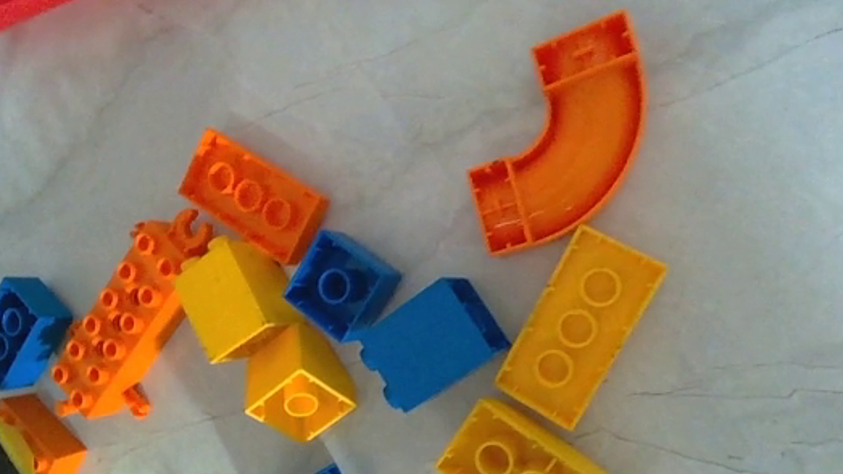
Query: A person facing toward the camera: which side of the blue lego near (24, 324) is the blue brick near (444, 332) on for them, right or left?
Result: Left.
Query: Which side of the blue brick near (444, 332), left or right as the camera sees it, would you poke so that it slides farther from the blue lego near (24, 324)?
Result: Left.
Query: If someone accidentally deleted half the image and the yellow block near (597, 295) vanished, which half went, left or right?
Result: Right.
